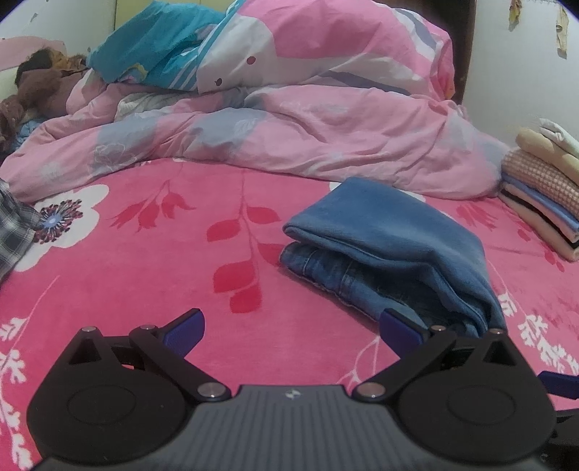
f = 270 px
Input: If I drew a straight line from the point at (229, 188) to the point at (258, 368), how long would it be (m)? Answer in a sentence.
Output: Measured point to point, the point at (229, 188) and the point at (258, 368) are 0.320 m apart.
Input: If I drew a straight line from the point at (152, 147) to the point at (235, 369), how long would it be (m)? Answer in a sentence.
Output: Measured point to point, the point at (152, 147) and the point at (235, 369) are 0.519 m apart.
Input: If I drew a straight line from the point at (249, 292) to the point at (106, 243), how long would it be (m)? Answer in a sentence.
Output: Measured point to point, the point at (249, 292) and the point at (106, 243) are 0.220 m apart.
Input: The point at (358, 315) is less than 0.6 m from camera, true? (Y/N)
Output: Y
